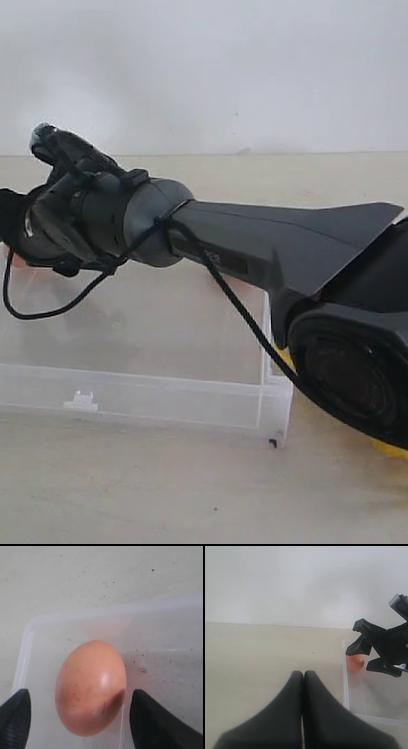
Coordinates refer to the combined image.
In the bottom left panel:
lateral gap to the egg at (90, 687): Right: 0.5 centimeters
